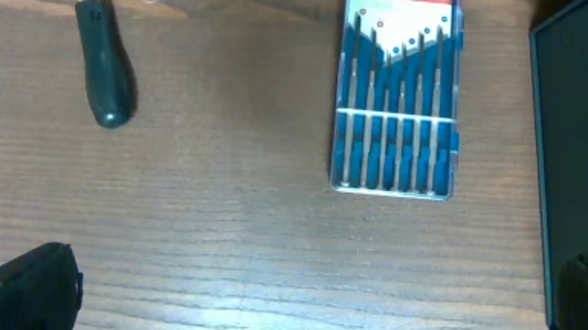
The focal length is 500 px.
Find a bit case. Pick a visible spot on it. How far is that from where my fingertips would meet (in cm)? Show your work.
Where the fingertips would meet: pixel (318, 275), depth ≈ 9.5 cm
Bit case: pixel (396, 121), depth ≈ 29.1 cm
Ahead = object depth - fingertip depth = 29.1 - 9.5 = 19.6 cm
Right of the fingertips ≈ 4.3 cm
Down from the fingertips ≈ -2.1 cm
Total distance = √(ahead² + right² + down²) = √(19.6² + 4.3² + (-2.1)²) = 20.2 cm
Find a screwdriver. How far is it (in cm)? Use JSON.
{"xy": [107, 61], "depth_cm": 28.0}
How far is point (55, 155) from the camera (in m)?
0.287
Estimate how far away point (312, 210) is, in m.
0.290
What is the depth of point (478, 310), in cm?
28.5
